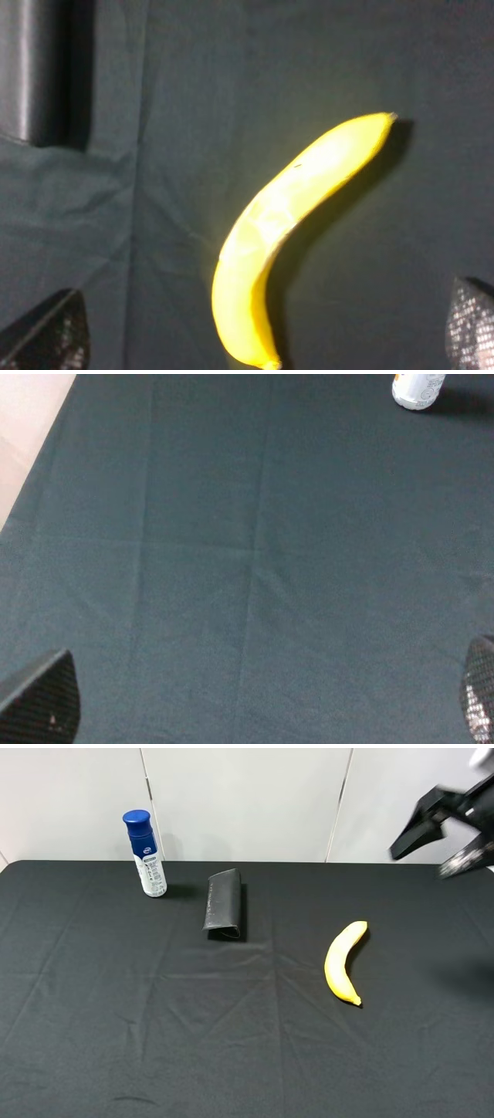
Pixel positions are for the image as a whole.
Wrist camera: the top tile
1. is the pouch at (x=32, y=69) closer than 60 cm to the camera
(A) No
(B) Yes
(B) Yes
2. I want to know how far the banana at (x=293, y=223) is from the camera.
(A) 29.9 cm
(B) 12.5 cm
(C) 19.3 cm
(A) 29.9 cm
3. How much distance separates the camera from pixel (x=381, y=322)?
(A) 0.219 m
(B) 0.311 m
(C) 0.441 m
(B) 0.311 m
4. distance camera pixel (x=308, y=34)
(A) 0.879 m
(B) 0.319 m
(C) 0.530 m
(B) 0.319 m
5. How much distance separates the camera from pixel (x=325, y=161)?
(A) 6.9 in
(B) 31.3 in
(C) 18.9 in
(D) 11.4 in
(D) 11.4 in
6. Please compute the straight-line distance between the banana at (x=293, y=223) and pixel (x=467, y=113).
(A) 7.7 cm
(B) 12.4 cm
(B) 12.4 cm
